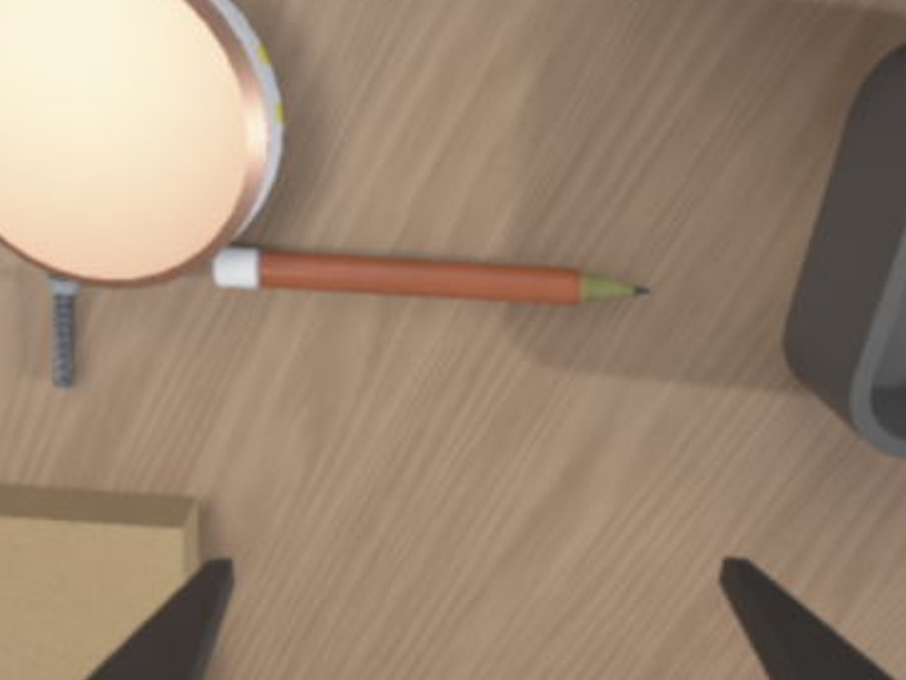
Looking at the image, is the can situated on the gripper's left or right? left
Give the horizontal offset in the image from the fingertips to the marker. 0.5 inches left
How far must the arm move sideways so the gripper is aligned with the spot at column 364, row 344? 1.1 inches left
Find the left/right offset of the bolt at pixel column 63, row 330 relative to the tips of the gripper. 4.8 inches left
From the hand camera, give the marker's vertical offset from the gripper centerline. 0.7 inches up
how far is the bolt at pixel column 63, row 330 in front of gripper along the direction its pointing 5.0 inches
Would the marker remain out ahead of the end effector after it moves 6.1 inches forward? no
